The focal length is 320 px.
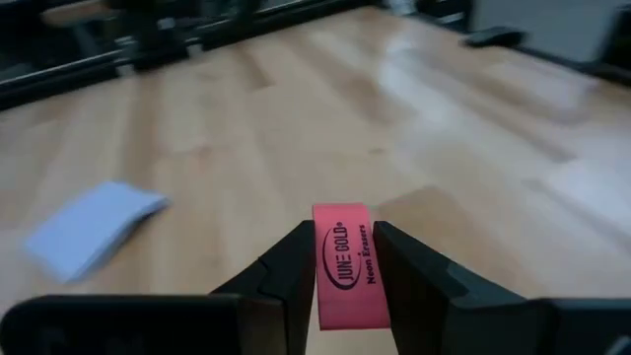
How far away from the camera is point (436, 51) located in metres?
0.408

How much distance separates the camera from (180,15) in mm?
512

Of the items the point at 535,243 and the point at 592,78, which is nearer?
the point at 535,243

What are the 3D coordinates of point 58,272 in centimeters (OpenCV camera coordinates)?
(-16.9, 6.0, 20.6)

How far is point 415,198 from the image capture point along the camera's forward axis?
209 millimetres

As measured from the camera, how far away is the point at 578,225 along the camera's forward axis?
0.566 ft

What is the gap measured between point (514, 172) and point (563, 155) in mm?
40

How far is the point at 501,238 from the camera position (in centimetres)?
17.4

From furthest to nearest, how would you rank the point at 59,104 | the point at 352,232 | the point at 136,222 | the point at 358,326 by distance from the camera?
the point at 59,104 → the point at 136,222 → the point at 352,232 → the point at 358,326

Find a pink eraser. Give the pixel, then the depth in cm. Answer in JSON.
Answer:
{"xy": [343, 266], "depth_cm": 9.9}

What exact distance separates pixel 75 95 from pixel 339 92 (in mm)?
453

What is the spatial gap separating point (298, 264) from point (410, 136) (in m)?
0.217

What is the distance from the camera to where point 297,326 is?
68mm

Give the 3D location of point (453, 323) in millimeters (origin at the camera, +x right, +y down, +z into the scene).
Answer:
(24, 25, 56)

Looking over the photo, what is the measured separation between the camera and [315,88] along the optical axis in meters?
0.377

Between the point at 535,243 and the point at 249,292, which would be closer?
the point at 249,292

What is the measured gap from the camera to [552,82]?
0.298m

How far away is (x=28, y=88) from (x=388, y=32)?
56.9cm
